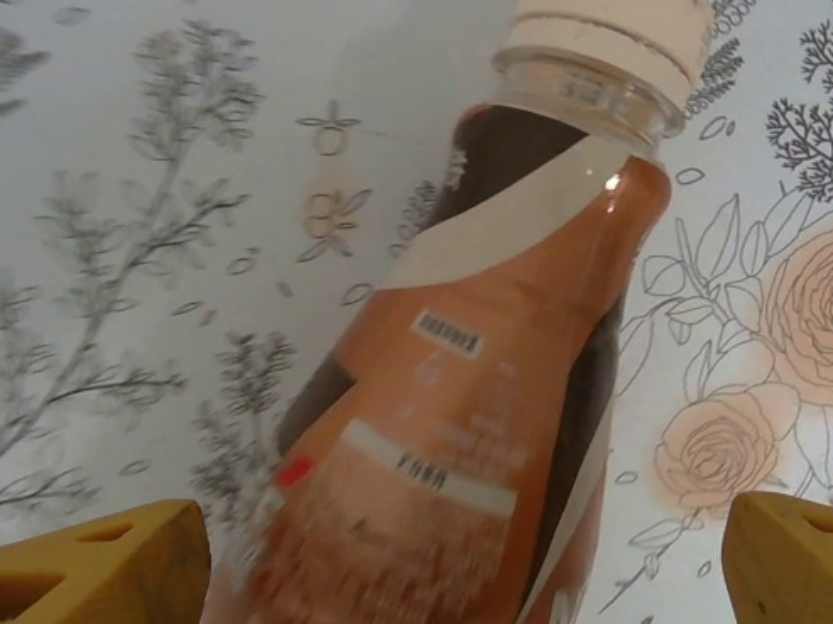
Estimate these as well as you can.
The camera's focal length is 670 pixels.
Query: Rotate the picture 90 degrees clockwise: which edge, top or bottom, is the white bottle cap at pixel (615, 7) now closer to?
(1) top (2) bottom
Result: 2
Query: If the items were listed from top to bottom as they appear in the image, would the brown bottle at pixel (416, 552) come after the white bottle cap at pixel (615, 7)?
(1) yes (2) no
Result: 1
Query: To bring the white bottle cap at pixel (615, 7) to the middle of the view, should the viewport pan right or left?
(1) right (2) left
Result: 1
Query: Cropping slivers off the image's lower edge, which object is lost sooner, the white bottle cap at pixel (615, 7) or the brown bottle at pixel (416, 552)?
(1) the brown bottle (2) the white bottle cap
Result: 1
